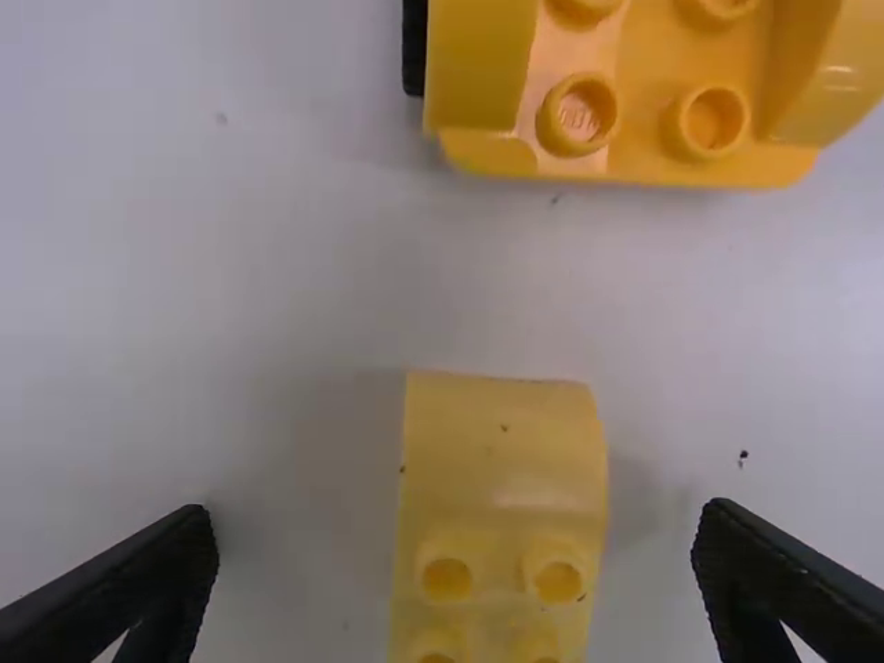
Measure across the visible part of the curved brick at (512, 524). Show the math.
Actual size ≈ 3.0 cm
Edge pixels: (398, 516), (604, 531)
Apparent size = √((604 − 398)² + (531 − 516)²) = 207 px
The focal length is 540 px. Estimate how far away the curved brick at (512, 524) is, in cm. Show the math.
Distance from the camera = focal length × actual size / apparent size = 540 × 3.0 / 207 = 7.8 cm
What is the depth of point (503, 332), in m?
0.094
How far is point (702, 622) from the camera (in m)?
0.110
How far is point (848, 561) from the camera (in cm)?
10.9
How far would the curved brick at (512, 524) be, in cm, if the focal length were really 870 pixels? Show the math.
Distance from the camera = focal length × actual size / apparent size = 870 × 3.0 / 207 = 12.6 cm
